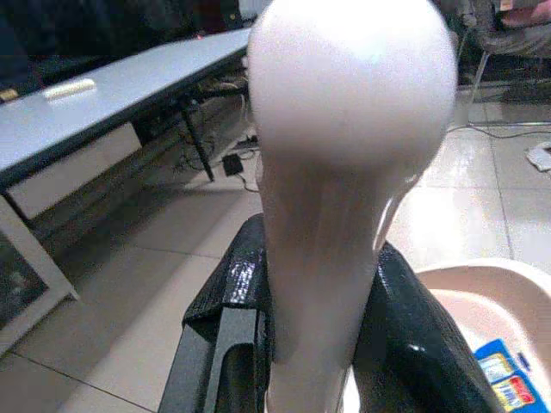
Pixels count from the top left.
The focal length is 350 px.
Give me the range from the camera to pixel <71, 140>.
54 cm
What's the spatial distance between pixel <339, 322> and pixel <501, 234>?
118 cm
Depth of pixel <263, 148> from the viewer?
7 cm
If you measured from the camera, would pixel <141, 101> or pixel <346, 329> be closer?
pixel <346, 329>
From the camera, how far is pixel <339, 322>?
6 cm
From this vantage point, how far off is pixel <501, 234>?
104 cm
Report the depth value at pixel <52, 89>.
92 cm
